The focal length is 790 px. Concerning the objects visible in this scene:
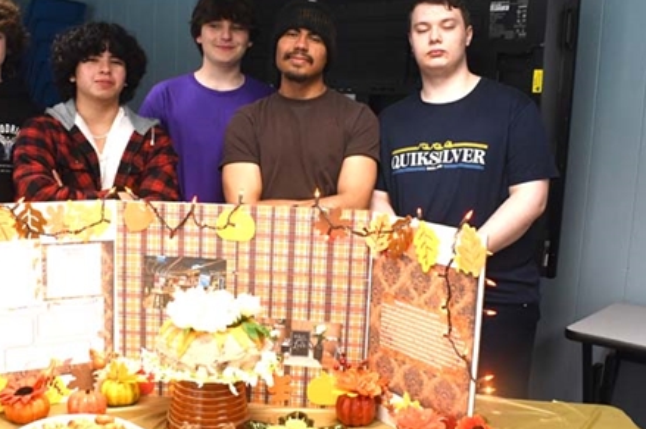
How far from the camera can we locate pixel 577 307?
129 inches

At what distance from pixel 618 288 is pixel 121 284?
85.9 inches

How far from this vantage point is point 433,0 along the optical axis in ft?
6.96

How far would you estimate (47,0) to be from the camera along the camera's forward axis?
4428 mm

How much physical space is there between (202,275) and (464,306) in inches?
22.5

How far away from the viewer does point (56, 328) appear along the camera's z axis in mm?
1688

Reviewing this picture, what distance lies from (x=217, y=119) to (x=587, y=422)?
1.42 metres

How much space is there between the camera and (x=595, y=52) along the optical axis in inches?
125

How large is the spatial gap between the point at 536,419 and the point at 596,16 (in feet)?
6.48

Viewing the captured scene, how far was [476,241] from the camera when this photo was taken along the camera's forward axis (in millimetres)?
1452

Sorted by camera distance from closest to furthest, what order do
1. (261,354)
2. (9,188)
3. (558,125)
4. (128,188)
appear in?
(261,354)
(128,188)
(9,188)
(558,125)

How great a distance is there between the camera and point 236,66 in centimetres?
256

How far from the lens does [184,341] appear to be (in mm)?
1462

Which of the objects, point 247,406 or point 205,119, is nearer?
point 247,406

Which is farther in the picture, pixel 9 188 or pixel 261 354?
pixel 9 188

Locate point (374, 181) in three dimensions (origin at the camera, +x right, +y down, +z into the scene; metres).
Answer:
(0.14, -0.09, 2.22)

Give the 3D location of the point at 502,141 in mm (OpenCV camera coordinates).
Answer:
(483, -196, 2185)

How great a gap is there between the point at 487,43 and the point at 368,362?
180cm

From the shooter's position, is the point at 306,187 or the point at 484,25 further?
the point at 484,25

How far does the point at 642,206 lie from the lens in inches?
123

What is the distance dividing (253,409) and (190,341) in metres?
0.30

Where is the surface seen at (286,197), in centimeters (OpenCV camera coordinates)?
(-10, -5, 218)

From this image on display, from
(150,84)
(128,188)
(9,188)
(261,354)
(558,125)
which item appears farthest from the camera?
(150,84)
